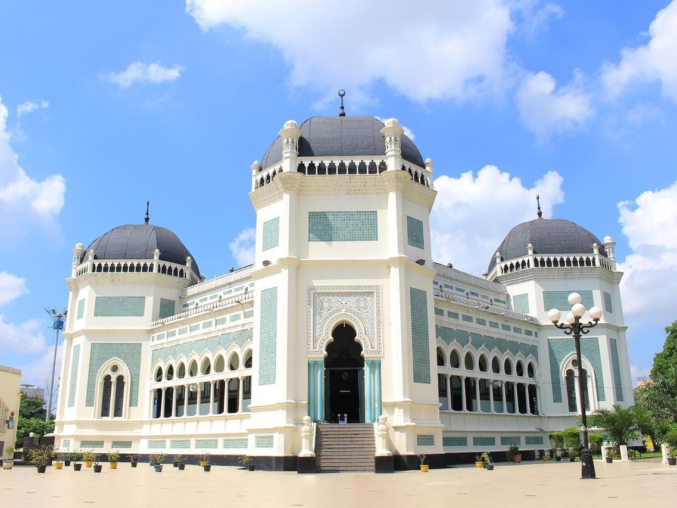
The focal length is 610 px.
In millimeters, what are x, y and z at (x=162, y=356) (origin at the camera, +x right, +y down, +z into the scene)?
(-10466, 6100, 36442)

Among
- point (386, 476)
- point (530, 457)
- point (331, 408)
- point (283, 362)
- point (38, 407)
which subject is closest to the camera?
point (386, 476)

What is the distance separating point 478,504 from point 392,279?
15.3 m

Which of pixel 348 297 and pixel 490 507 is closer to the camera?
pixel 490 507

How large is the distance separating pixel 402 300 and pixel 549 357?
668 inches

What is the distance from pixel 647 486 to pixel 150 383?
29.0 metres

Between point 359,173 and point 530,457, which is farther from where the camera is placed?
point 530,457

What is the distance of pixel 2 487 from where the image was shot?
16.3 meters

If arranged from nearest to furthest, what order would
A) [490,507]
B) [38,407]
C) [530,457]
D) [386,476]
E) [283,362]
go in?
[490,507], [386,476], [283,362], [530,457], [38,407]

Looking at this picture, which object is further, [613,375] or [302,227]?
[613,375]

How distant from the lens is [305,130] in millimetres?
29709

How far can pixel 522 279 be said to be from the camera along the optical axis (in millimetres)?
40271

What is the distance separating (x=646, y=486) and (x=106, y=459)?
3014cm

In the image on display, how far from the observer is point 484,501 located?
39.6 ft

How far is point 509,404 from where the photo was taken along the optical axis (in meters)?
36.0

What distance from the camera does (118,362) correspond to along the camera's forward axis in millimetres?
37547

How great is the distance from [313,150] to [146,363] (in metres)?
18.0

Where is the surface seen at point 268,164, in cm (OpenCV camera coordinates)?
(-339, -438, 2976)

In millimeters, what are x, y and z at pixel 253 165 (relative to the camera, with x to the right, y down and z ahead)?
(-4174, -4321, 29967)

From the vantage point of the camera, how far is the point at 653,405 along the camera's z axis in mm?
32537

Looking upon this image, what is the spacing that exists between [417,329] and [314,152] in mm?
9459

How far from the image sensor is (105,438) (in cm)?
3598

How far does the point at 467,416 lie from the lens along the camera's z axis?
3168cm
